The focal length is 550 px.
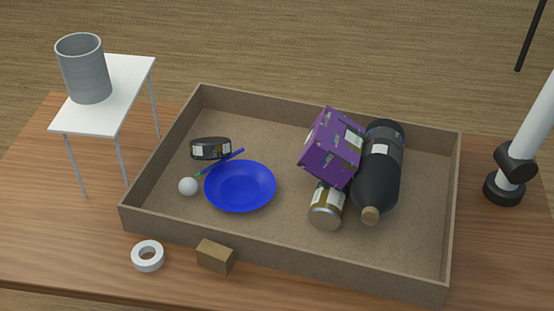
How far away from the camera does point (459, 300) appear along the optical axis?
0.965 meters

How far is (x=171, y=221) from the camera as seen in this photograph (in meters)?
1.000

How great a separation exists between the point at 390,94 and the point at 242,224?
1.467m

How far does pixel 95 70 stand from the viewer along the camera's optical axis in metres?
0.985

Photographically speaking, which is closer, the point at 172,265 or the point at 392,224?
the point at 172,265

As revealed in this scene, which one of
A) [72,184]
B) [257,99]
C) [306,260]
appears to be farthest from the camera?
[257,99]

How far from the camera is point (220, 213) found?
1097 millimetres

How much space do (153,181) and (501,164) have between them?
2.287ft

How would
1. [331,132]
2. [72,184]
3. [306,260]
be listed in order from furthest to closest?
1. [72,184]
2. [331,132]
3. [306,260]

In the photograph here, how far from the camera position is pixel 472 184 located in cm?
116.5

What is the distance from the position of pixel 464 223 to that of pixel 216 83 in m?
1.540

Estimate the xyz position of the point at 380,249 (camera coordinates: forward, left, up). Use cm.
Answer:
(103.8, -19.4, -17.7)

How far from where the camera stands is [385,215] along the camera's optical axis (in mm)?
1098

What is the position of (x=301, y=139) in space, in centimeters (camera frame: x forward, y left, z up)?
(125.9, -5.6, 3.7)

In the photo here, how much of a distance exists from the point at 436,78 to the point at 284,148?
1.445m

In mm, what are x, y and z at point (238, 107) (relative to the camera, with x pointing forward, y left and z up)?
(1305, 91, 113)

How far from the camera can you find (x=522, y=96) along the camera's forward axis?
2.374 m

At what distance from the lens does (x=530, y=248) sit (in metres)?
1.046

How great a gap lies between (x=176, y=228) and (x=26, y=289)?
29.0cm

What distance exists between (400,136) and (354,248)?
26.4 cm

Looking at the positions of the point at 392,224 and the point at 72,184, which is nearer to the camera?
the point at 392,224

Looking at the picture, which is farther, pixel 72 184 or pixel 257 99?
pixel 257 99

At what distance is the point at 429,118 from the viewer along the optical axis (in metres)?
2.259
